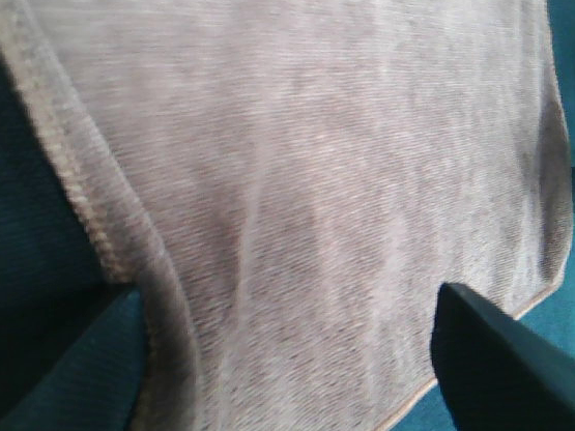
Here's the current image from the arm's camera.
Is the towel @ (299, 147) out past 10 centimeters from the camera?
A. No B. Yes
B. Yes
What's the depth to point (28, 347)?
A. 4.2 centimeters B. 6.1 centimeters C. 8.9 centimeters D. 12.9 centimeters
C. 8.9 centimeters
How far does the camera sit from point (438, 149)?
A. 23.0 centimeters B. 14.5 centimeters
A. 23.0 centimeters
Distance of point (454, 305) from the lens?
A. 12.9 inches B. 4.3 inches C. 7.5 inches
B. 4.3 inches
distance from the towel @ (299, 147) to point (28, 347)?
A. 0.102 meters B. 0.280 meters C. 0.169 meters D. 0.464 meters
A. 0.102 meters
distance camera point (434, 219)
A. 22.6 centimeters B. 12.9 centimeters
A. 22.6 centimeters
